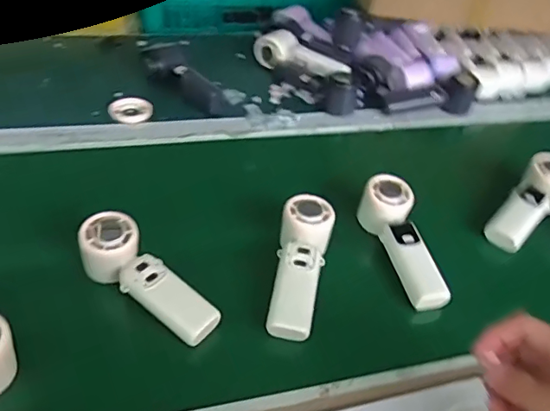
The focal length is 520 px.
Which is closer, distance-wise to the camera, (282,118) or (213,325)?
(213,325)

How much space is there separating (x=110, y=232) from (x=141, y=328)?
0.102 meters

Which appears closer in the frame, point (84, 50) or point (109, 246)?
point (109, 246)

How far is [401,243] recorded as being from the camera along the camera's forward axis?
1.935ft

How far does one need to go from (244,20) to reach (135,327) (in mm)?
755

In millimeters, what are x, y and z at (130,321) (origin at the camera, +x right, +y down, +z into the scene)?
(-147, 118, 530)

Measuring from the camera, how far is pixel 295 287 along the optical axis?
0.527 meters

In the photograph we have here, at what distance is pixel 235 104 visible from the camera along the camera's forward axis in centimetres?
83.2

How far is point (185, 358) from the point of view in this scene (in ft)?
1.721

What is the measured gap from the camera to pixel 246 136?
0.764 metres

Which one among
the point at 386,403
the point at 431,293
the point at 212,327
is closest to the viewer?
the point at 386,403

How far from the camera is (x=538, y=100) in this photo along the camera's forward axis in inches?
36.56

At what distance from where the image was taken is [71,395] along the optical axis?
493mm

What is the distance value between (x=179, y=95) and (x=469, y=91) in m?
0.466

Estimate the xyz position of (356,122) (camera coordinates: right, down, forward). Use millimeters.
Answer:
(127, -129, 810)

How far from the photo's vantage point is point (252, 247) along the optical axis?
1.949ft

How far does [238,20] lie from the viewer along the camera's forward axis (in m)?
1.083

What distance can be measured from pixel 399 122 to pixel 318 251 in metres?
0.389

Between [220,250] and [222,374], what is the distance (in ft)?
0.433

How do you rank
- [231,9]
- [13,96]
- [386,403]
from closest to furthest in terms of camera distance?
[386,403], [13,96], [231,9]

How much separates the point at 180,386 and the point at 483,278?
441 mm

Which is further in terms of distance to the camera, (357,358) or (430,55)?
(430,55)

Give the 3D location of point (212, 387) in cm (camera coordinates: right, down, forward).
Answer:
(-6.2, 17.9, 51.2)
